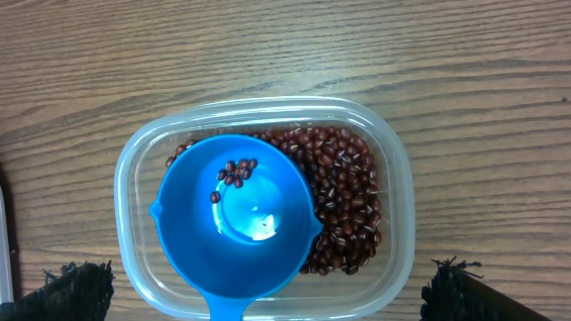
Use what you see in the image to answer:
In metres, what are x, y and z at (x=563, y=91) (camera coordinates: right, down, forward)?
(0.181, -0.045, 0.218)

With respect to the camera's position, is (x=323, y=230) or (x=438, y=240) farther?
(x=438, y=240)

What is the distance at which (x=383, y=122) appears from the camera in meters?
0.161

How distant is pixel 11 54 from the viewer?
0.849 feet

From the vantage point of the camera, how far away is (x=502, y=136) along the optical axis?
224 millimetres

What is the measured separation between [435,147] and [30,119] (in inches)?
12.42

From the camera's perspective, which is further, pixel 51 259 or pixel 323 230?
pixel 51 259

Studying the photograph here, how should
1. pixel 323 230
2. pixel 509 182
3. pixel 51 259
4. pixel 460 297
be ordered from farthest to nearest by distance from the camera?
pixel 51 259 → pixel 509 182 → pixel 323 230 → pixel 460 297

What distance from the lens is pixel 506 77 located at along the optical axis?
221 mm

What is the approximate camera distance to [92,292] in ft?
0.269

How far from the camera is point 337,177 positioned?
195mm

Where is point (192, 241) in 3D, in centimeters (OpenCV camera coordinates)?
(-5.6, 4.9, 19.4)

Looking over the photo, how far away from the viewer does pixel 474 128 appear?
0.225m

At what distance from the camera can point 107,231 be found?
0.259m

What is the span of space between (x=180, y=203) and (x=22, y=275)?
0.196m

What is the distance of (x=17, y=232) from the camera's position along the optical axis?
0.882 feet

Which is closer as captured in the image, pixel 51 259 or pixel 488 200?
pixel 488 200

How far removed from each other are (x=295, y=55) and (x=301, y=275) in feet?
0.497

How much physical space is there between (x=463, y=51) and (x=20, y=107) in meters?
0.341

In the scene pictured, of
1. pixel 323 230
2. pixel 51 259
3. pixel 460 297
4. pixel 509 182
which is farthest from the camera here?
pixel 51 259

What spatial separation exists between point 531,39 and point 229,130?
0.204m

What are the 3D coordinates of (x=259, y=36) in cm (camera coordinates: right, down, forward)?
(-1.9, -8.9, 23.7)

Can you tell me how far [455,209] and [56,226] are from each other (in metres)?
0.312
